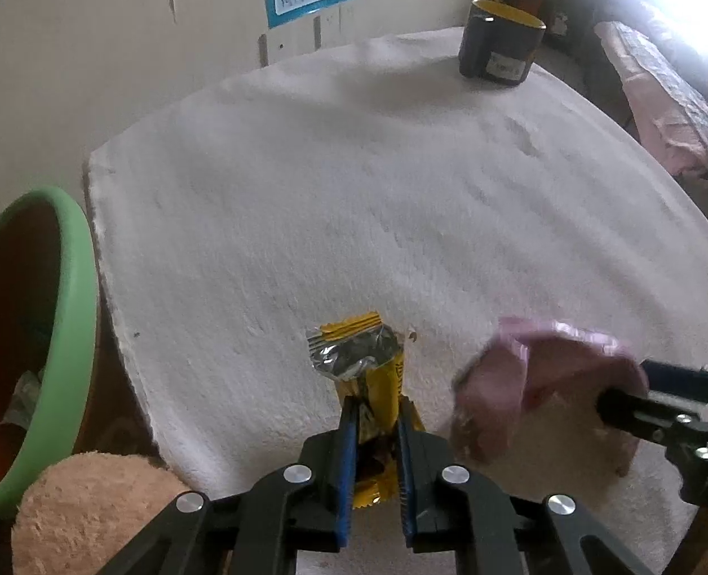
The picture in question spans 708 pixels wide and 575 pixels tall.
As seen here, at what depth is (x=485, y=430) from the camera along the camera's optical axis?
119 millimetres

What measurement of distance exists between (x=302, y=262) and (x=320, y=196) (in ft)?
0.16

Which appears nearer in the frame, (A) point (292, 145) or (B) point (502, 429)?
(B) point (502, 429)

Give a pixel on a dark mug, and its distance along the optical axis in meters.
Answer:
(500, 41), 0.263 meters

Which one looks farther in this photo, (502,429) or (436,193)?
(436,193)

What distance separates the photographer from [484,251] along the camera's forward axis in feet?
0.64

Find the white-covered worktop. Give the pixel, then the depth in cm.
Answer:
(376, 179), 21.8 cm

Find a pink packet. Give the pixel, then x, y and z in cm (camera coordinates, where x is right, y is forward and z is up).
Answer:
(523, 373), at (6.1, 11.2, -3.0)

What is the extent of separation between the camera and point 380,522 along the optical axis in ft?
0.40

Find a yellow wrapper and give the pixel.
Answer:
(362, 373)

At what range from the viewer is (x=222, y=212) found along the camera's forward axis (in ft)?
0.66

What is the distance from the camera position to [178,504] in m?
0.06

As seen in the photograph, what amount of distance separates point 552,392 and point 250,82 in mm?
346

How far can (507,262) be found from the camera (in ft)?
0.63

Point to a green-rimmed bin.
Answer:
(76, 303)

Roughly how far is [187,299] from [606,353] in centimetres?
20.2

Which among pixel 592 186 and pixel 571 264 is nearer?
pixel 571 264

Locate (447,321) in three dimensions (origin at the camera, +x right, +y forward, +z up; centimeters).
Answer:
(4.8, 17.1, -1.7)

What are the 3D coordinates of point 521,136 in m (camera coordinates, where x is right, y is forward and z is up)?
(0.141, 0.256, 0.136)

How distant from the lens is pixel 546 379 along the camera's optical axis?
0.398 feet

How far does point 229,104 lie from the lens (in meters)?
0.27

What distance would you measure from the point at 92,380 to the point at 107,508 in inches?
3.75
